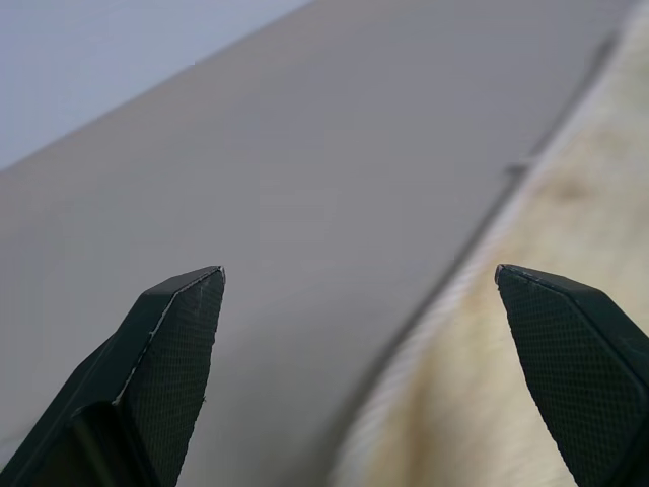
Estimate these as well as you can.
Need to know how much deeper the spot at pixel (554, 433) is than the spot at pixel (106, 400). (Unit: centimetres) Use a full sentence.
Depth-wise, the spot at pixel (554, 433) exceeds the spot at pixel (106, 400) by 2.1 centimeters.
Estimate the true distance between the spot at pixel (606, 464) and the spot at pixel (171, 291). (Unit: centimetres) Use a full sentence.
The 3D distance between the spot at pixel (606, 464) and the spot at pixel (171, 291) comes to 8.2 centimeters.
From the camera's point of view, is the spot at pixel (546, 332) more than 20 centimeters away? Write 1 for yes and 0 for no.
0
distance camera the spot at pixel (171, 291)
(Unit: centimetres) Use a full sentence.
Relative to the camera, the spot at pixel (171, 291) sits at a depth of 7.8 centimeters.
